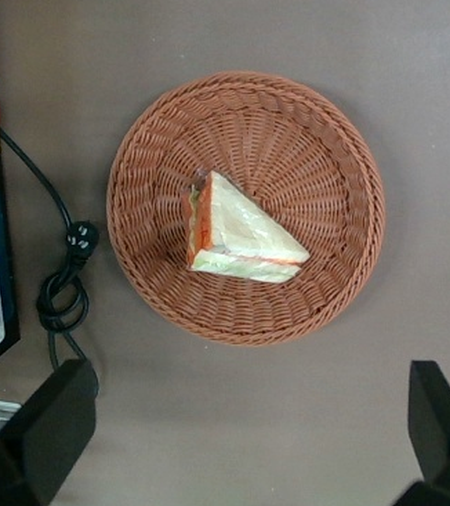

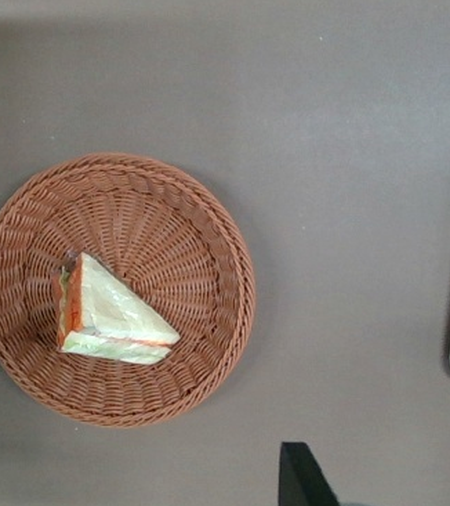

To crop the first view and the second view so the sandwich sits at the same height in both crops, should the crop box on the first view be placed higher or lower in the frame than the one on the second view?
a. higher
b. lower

a

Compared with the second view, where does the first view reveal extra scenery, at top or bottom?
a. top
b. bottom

b

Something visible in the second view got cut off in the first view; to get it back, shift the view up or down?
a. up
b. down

a

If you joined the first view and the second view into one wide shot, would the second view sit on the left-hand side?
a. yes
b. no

b

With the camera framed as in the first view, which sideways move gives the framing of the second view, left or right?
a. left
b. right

b

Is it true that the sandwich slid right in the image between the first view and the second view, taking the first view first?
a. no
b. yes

a

